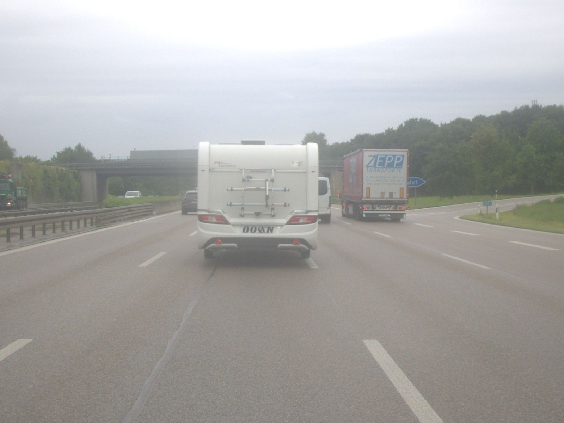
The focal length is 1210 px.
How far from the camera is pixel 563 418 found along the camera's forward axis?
26.8ft

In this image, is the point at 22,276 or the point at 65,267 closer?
the point at 22,276

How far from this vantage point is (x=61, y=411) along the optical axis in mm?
8317

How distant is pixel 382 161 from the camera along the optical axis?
64618 mm

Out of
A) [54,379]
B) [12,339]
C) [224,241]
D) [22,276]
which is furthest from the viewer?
[224,241]

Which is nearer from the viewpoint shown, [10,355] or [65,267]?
[10,355]

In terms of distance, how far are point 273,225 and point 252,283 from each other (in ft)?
11.0

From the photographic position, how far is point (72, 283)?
19336mm

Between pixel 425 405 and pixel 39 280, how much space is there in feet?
40.4

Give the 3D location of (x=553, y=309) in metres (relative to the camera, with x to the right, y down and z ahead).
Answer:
(3.57, 1.28, 15.90)

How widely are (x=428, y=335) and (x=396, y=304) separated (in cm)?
370

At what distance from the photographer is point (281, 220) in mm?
23086

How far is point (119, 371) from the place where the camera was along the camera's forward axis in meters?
10.2

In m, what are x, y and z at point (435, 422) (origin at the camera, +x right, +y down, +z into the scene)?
(1.01, 1.38, 7.97)

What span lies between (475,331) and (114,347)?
162 inches

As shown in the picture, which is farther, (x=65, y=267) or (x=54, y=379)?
(x=65, y=267)

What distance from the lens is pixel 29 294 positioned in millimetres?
17512

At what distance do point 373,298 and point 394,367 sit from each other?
698cm

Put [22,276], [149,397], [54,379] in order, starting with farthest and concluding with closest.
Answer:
[22,276]
[54,379]
[149,397]

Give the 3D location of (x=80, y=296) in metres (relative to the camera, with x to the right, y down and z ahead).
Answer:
(-2.82, 1.19, 16.92)

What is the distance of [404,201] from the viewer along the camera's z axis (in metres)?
65.0

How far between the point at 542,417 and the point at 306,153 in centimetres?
1513

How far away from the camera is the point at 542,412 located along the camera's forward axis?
8.44m
